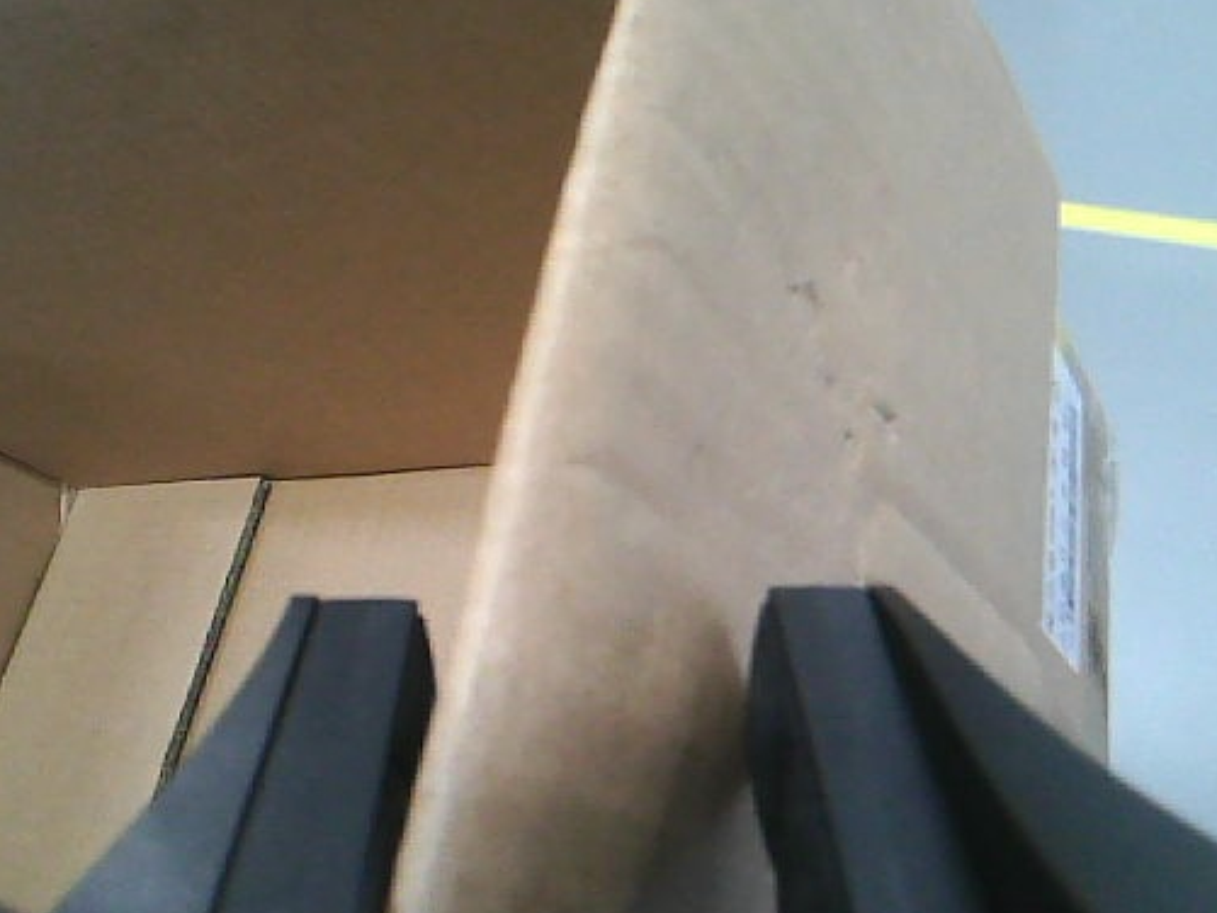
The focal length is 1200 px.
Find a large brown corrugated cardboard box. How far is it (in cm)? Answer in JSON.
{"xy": [205, 173], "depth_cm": 25.1}
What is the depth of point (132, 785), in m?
0.369
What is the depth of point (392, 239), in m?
0.269
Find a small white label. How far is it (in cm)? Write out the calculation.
Location: (1065, 615)
Endpoints: (1063, 355), (1063, 654)
Size in pixels = 654 - 355 = 299 px
Actual size ≈ 6.2 cm
Depth = focal length · actual size / size in pixels = 1200 · 6.2 / 299 = 24.9 cm
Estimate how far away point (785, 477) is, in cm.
12.6
